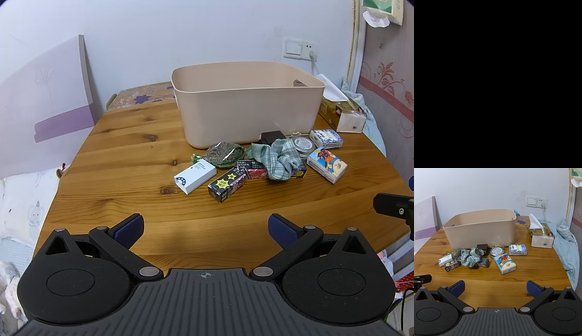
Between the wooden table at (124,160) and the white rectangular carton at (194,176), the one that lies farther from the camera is the wooden table.
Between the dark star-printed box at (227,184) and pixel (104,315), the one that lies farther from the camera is the dark star-printed box at (227,184).
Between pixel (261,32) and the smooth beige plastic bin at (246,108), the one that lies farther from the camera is pixel (261,32).
